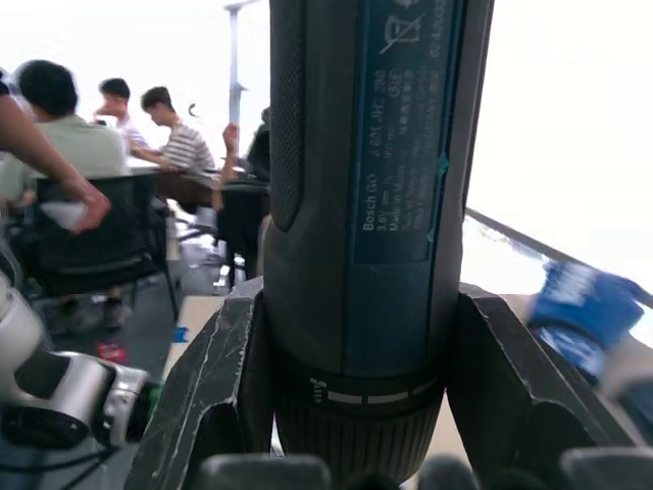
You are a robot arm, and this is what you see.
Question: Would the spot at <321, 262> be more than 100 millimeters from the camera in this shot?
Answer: no

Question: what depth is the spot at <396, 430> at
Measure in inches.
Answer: 3.0 inches

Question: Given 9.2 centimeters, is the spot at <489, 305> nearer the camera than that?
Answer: yes

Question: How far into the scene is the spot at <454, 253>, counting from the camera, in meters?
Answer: 0.068 meters

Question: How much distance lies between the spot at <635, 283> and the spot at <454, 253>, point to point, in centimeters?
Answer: 77.3 centimeters

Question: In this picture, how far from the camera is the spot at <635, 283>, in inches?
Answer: 26.2 inches

